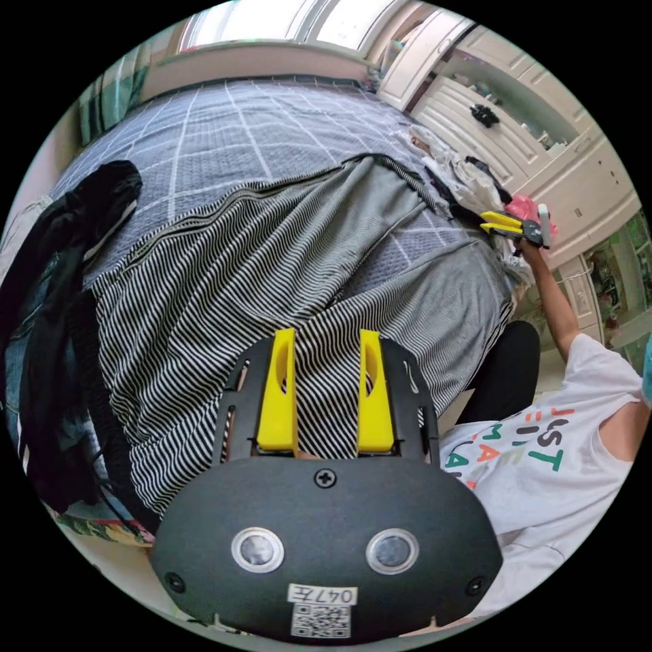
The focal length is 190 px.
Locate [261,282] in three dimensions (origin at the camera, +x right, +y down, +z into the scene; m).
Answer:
(-0.067, -0.049, 0.183)

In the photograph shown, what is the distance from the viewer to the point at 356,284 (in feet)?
0.77

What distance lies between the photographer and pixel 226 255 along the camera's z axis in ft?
0.56

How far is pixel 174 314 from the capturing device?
0.474 feet

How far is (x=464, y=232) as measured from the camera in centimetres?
40.5

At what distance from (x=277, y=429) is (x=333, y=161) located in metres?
0.46

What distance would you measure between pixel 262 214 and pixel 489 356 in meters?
0.53

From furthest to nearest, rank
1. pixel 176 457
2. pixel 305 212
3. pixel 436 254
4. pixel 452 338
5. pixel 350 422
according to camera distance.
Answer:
pixel 436 254 > pixel 452 338 > pixel 305 212 > pixel 350 422 > pixel 176 457

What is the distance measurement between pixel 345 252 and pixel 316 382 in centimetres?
15.8

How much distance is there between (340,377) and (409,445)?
122mm

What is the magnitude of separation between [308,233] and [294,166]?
0.617 ft

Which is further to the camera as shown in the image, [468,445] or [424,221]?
[424,221]

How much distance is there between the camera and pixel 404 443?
0.06 metres

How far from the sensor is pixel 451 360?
25.5 cm

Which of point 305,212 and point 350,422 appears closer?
point 350,422

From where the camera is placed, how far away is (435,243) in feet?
1.09

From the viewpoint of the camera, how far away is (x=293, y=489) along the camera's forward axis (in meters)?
0.04

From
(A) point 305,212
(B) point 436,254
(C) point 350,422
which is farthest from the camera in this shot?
(B) point 436,254

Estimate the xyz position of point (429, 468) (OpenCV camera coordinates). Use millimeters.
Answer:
(32, 44, 46)

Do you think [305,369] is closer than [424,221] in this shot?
Yes

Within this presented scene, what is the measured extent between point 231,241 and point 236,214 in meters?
0.04

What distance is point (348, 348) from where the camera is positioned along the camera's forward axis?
0.20 metres

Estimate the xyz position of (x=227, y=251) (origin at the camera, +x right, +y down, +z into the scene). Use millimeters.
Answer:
(-105, -83, 173)
